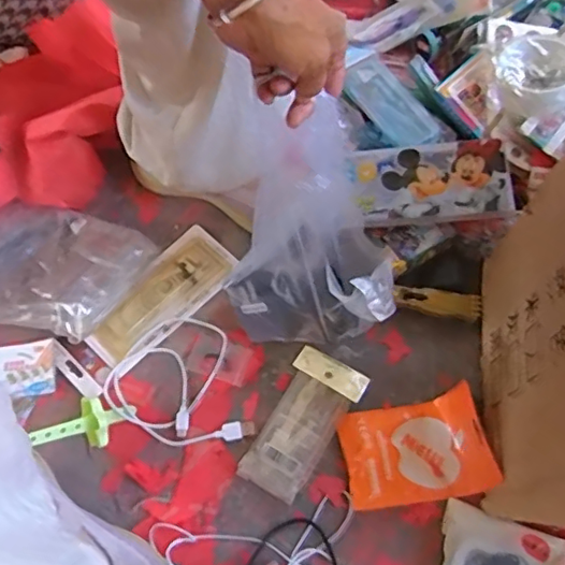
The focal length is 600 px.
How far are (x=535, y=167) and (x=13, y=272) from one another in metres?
0.554

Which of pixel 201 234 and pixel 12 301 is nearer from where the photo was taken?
pixel 12 301

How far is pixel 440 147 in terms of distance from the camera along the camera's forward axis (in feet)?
2.061

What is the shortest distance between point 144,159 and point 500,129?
1.234ft

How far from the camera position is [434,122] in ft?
2.168

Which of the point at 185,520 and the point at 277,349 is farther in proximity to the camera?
the point at 277,349

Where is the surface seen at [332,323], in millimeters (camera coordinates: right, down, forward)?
(48, 40, 576)

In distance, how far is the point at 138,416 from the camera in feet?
1.803

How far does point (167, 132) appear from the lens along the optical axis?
1.807 feet

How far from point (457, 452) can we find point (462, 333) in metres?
0.120

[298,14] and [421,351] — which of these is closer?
[298,14]

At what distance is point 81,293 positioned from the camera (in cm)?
58.7

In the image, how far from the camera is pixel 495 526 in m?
0.505

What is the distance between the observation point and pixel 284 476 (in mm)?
517

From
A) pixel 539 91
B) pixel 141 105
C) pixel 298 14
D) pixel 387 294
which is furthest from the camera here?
pixel 539 91

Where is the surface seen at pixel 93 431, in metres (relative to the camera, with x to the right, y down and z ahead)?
(-0.174, 0.138, 0.545)

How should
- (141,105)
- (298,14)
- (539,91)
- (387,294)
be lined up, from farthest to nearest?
(539,91) > (141,105) > (387,294) > (298,14)

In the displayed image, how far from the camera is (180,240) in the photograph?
0.643 metres

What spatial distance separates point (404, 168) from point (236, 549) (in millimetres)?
404

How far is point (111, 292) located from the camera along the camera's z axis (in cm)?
57.7

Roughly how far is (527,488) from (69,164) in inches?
21.03

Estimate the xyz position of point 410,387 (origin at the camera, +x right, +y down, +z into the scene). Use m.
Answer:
(0.125, 0.102, 0.582)

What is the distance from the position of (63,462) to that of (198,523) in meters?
0.132
